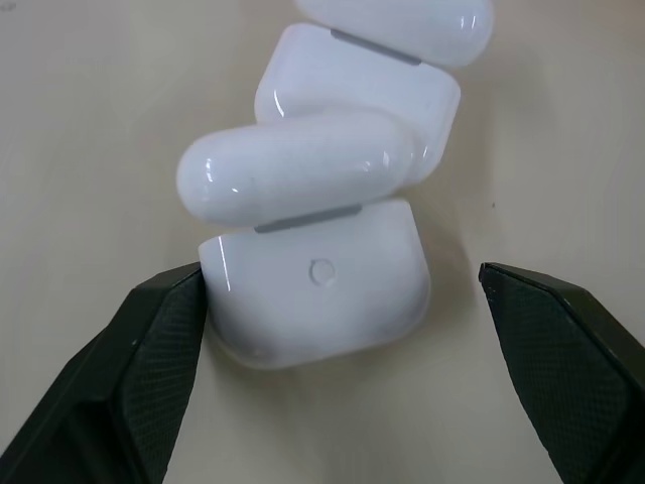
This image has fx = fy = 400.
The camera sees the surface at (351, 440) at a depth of 8.9 cm.
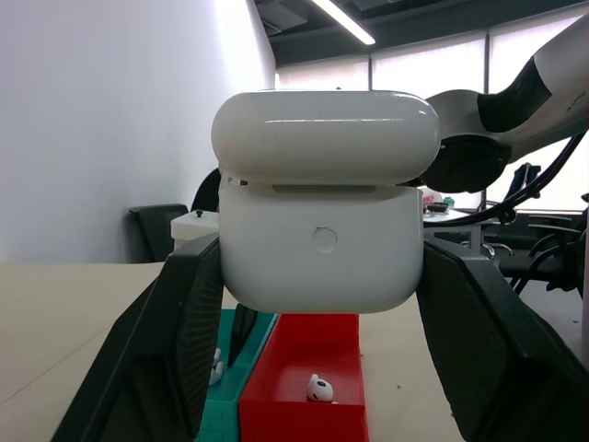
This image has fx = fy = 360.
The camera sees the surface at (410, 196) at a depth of 8.7 cm.
